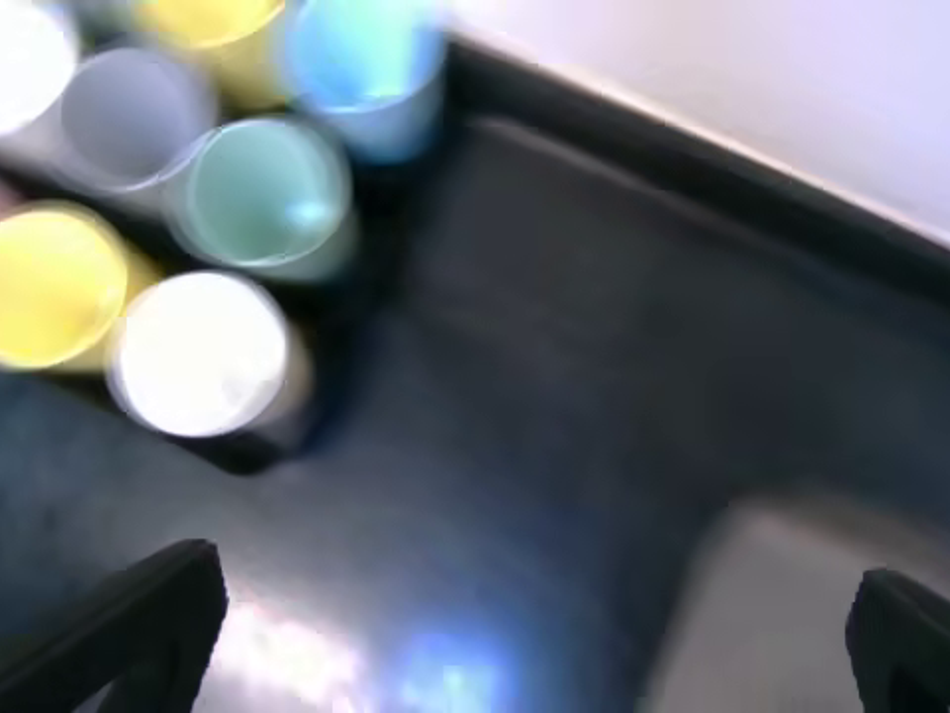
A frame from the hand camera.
What's the approach distance from the fingertips to the yellow cup at (52, 276), in cm? Number only.

23.7

Please report the left/right offset of the yellow cup at (52, 276) from the gripper. [cm]

left by 25.2

